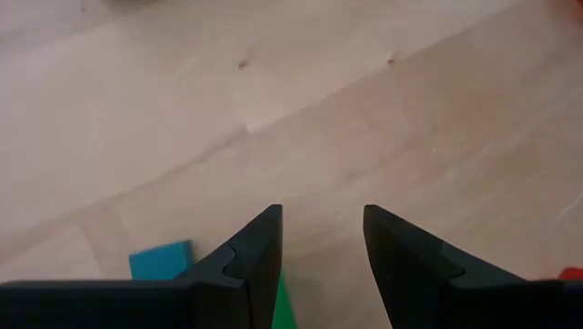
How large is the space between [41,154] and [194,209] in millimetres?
79

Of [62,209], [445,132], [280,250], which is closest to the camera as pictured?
[280,250]

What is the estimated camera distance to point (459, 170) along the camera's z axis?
0.164m

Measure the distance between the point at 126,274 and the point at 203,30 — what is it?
0.131 meters

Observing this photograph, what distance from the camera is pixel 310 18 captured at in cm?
17.4

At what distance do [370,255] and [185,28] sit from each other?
151mm

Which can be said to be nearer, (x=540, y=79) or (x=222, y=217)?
(x=222, y=217)

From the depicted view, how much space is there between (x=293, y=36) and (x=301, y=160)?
0.072m

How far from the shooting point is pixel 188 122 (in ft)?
0.509

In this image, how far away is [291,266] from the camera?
0.146 m

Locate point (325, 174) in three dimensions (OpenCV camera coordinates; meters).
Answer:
(0.018, 0.005, 0.156)

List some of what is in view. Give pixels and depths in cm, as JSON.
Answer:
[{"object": "flat teal block", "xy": [160, 260], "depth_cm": 12.7}, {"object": "green block", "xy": [283, 303], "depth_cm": 13.7}]

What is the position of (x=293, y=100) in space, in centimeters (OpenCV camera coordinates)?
(0.1, -3.4, 16.3)

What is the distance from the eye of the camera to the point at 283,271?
0.145m

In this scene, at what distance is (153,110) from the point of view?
0.154 m

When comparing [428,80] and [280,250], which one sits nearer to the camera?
[280,250]

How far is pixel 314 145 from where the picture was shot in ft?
0.522

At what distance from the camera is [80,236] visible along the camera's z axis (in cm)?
14.0
